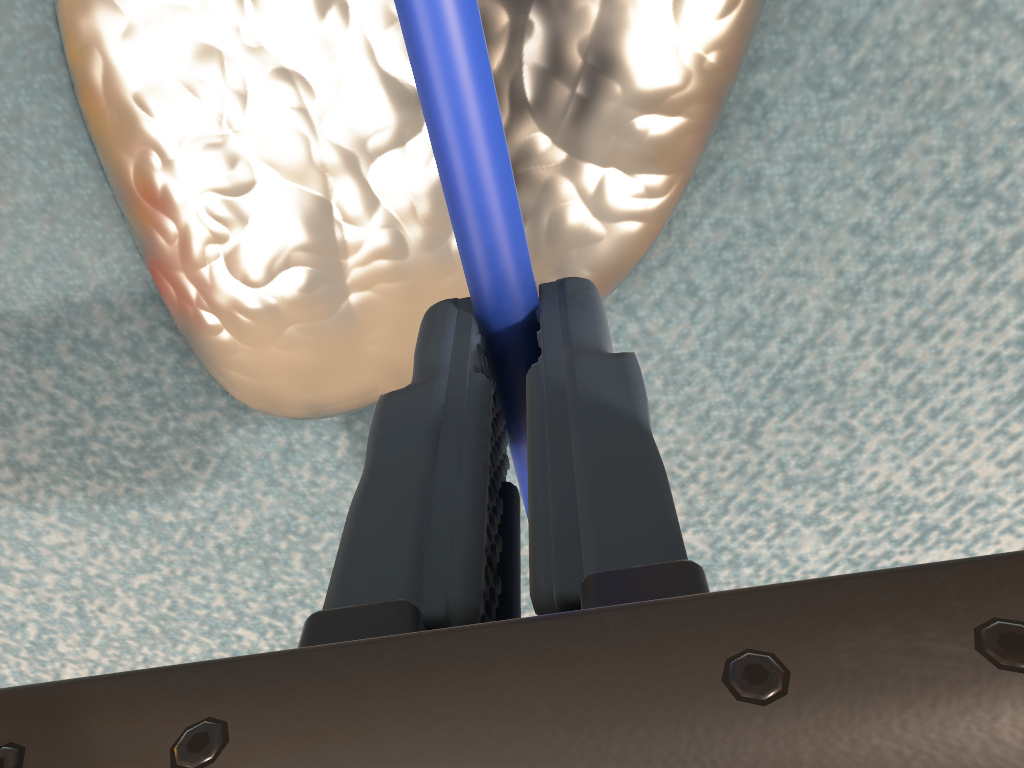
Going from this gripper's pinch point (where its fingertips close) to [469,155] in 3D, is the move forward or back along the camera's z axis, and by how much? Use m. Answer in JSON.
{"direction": "back", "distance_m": 0.033}

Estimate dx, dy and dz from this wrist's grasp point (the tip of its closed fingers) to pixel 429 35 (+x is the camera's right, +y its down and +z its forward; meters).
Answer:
(-0.013, -0.042, -0.042)

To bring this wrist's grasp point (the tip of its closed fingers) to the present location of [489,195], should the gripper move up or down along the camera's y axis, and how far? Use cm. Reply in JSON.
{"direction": "up", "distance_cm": 2.3}

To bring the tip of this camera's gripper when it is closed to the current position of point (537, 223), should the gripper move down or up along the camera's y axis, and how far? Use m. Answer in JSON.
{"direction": "up", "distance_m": 0.034}

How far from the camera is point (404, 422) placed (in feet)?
0.374

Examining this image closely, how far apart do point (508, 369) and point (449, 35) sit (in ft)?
0.181

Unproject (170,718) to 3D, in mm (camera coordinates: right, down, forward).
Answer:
(-28, 28, 66)

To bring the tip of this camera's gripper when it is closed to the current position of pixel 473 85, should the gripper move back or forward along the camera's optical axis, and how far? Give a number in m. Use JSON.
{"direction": "back", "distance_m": 0.038}

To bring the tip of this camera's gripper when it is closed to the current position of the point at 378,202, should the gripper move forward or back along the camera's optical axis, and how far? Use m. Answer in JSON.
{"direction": "forward", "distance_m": 0.044}

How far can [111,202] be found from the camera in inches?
8.75

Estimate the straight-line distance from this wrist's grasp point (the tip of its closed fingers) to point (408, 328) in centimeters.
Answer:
7.6

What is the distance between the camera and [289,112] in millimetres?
186

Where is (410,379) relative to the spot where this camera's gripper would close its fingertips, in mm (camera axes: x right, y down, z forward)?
(-32, 5, 85)

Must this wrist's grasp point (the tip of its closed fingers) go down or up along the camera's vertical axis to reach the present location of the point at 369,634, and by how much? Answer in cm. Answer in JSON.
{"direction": "down", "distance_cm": 3.1}

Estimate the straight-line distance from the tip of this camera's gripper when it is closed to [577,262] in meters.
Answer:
0.062

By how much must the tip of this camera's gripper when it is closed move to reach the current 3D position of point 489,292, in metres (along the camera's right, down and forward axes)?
(-0.006, -0.009, -0.020)

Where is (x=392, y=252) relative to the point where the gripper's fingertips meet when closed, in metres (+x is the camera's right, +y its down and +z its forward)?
(-0.032, -0.028, 0.052)

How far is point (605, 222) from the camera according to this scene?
20.1cm
